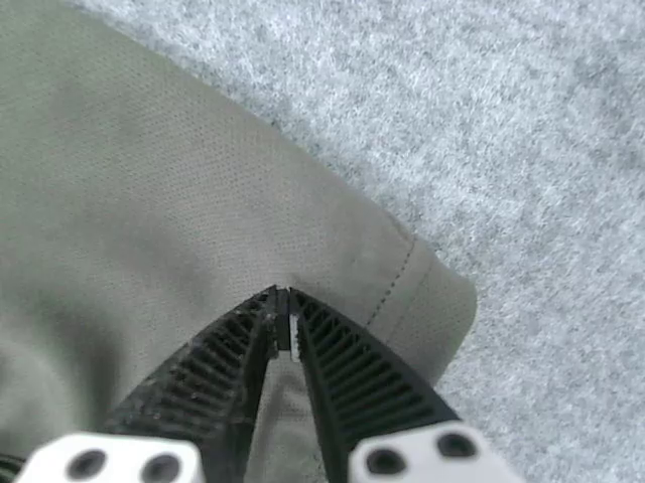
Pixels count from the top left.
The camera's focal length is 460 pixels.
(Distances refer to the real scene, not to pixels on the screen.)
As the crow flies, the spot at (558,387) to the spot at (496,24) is 12.9cm.
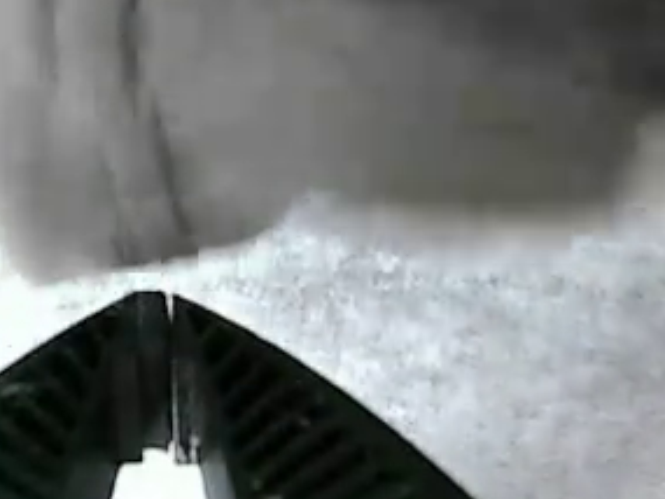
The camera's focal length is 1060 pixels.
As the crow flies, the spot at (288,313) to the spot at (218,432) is 6.7cm.
